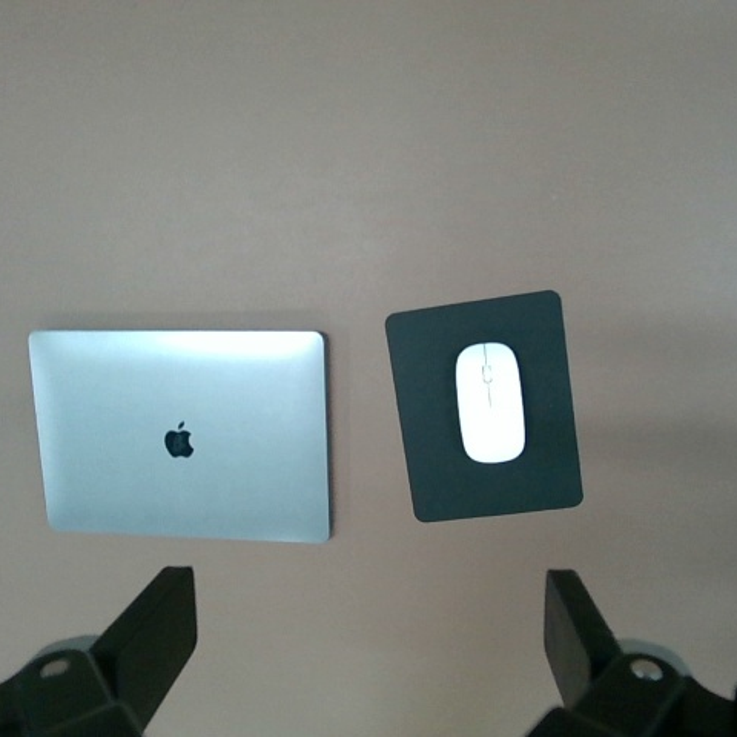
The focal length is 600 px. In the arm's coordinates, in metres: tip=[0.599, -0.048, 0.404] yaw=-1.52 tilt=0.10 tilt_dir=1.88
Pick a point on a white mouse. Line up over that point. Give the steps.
White mouse: at (489, 383)
Where the gripper would land: (439, 390)
Offset right in the image ≈ 0.046 m
Offset up in the image ≈ 0.010 m
Image right, in the arm's axes = (cos(yaw), sin(yaw)) = (cos(-1.52), sin(-1.52)) = (0.051, -0.999)
Image up, in the arm's axes = (-sin(yaw), cos(yaw)) = (0.999, 0.051)
Move = offset right × image right + offset up × image up = 0.046 × (0.051, -0.999) + 0.010 × (0.999, 0.051) = (0.012, -0.045) m
New position = tip + move = (0.599, -0.048) + (0.012, -0.045) = (0.611, -0.093) m
Distance to move = √(0.012² + (-0.045)²) = 0.047 m
Lined up before the move (within 0.02 m)? 0.047 ≥ 0.02, so no
